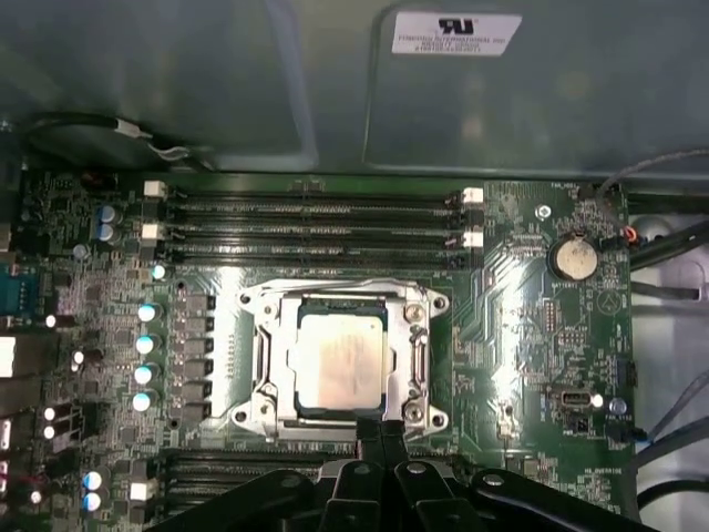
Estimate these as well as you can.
What's the depth to the green board at <531, 321> in centimeters? Answer in a sentence.
The camera is 21.4 cm from the green board at <531, 321>.
Is pixel <135, 375> more distant from the camera than 9.9 cm?
yep
Range to the cpu cover at <419, 353> in centimeters? Answer in a sentence.
It's about 20.6 cm away.
Along the viewing direction, how far away is pixel <142, 235> in centimeters? Answer in a sentence.
It's 19.7 cm away.
Quick one: depth of pixel <491, 205> in centimeters? Answer in a sentence.
I'd estimate 21.9 cm.
